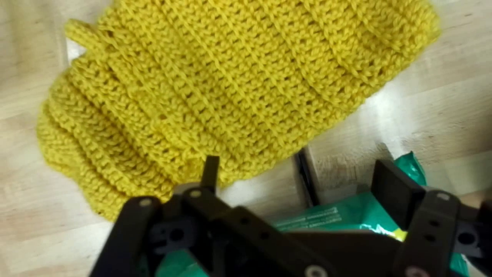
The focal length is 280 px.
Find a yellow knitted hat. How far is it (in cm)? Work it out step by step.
Position in the image: (223, 78)
Edge pixels: (37, 134), (434, 12)
Size in pixels = sqrt((434 - 37)**2 + (134 - 12)**2) = 415 px
True size ~ 27.6 cm
Depth = focal length * true size / size in pixels = 280 * 27.6 / 415 = 18.6 cm
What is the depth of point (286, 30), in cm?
18.5
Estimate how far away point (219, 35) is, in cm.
19.0
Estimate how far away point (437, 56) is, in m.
0.195
